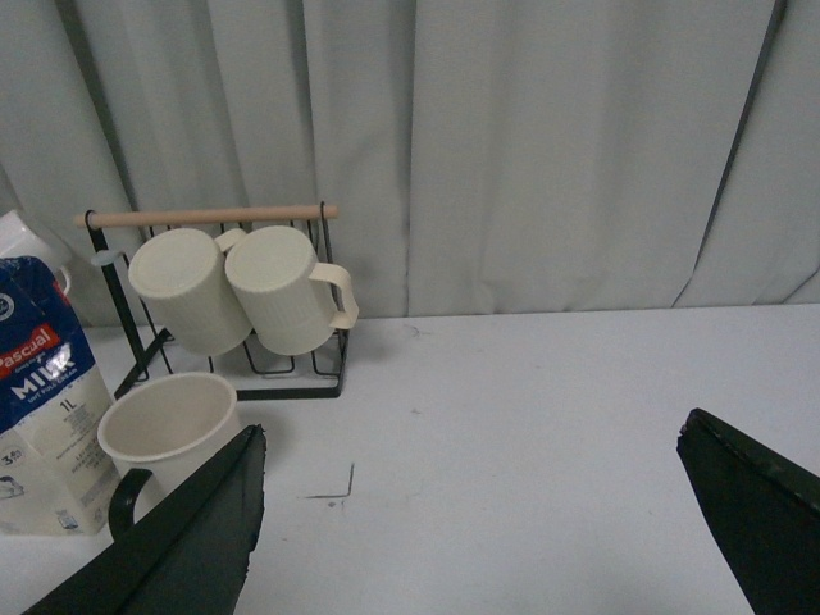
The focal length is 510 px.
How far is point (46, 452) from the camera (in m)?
0.34
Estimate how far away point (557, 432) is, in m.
0.47
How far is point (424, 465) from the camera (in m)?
0.43
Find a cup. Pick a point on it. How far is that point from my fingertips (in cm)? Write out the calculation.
Where the fingertips would meet: at (450, 428), depth ≈ 10.0 cm
Cup: at (177, 268), depth ≈ 42.0 cm
Ahead = object depth − fingertip depth = 42.0 − 10.0 = 32.0 cm
Right of the fingertips ≈ -20.1 cm
Down from the fingertips ≈ -6.0 cm
Distance = √(ahead² + right² + down²) = √(32.0² + (-20.1)² + (-6.0)²) = 38.3 cm
